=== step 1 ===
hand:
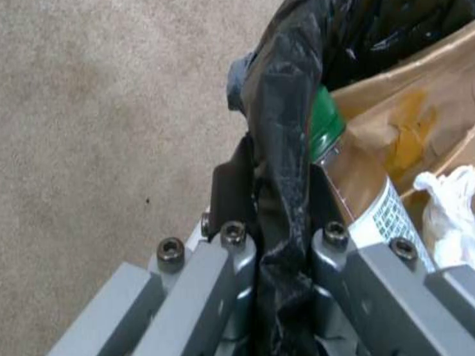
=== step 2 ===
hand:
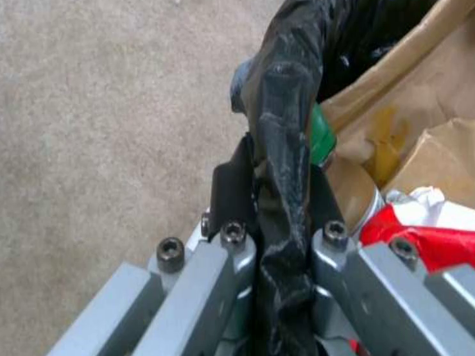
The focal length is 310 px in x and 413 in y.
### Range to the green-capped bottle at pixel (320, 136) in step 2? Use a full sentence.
The green-capped bottle at pixel (320, 136) in step 2 appears at a camera distance of 0.141 m.

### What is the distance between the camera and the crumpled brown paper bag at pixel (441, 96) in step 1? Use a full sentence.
The picture puts the crumpled brown paper bag at pixel (441, 96) in step 1 at a depth of 0.157 m.

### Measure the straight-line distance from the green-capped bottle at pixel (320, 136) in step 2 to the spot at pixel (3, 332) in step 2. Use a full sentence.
A string stretched from the green-capped bottle at pixel (320, 136) in step 2 to the spot at pixel (3, 332) in step 2 would measure 0.410 m.

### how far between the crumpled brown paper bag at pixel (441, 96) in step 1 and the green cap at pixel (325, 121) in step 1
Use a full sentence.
The actual distance between the crumpled brown paper bag at pixel (441, 96) in step 1 and the green cap at pixel (325, 121) in step 1 is close to 0.067 m.

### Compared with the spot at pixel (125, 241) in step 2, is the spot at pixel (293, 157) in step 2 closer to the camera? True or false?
true

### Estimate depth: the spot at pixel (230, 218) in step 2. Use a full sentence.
Seen from the camera, the spot at pixel (230, 218) in step 2 lies at a depth of 0.098 m.

